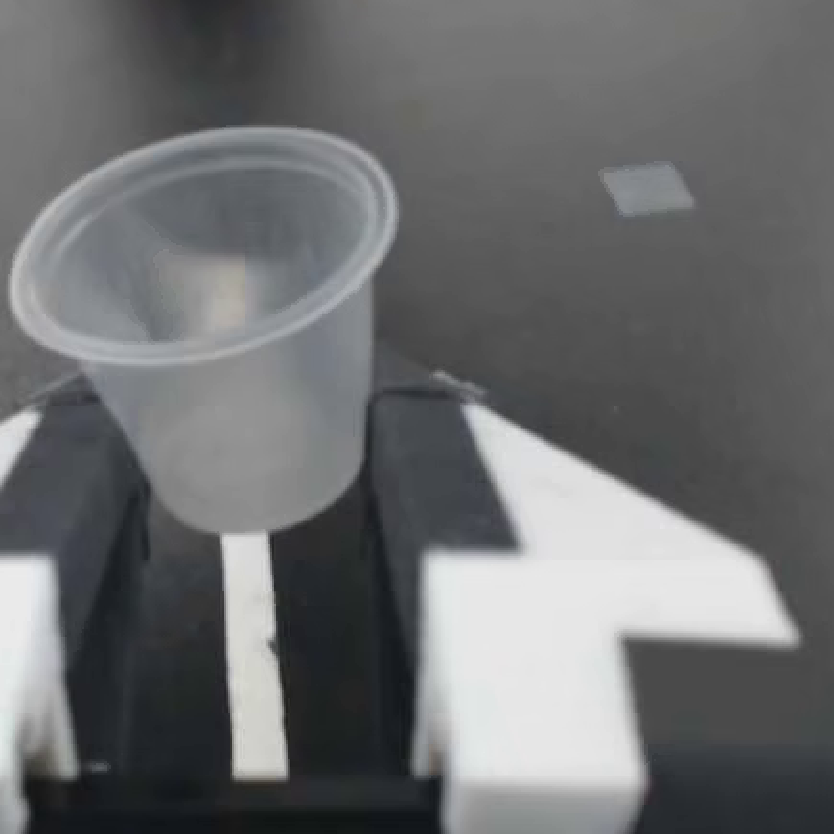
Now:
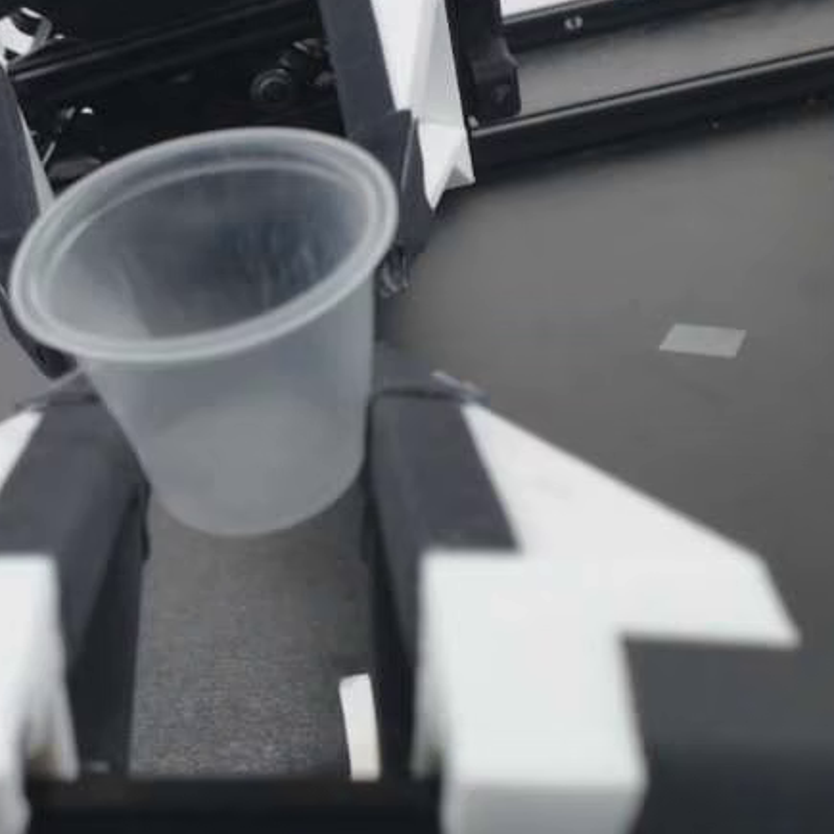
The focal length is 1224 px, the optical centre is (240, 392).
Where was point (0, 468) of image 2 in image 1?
on the gripper
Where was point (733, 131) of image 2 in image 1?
out of view
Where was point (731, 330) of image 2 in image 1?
out of view
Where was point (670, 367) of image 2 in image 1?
out of view
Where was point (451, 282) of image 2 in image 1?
out of view
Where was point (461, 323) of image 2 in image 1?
out of view
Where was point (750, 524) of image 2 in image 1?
[693, 138]
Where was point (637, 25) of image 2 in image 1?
out of view
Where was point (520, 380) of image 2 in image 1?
out of view
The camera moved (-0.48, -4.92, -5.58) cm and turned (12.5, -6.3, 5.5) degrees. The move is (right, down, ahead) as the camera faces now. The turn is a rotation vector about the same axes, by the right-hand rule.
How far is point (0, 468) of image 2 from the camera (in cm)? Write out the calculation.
In image 1: it moves with the camera, so can't triangulate
Depth ≈ 8.7 cm
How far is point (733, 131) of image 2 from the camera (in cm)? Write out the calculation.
In image 1: out of view, so can't triangulate
Depth ≈ 60.4 cm
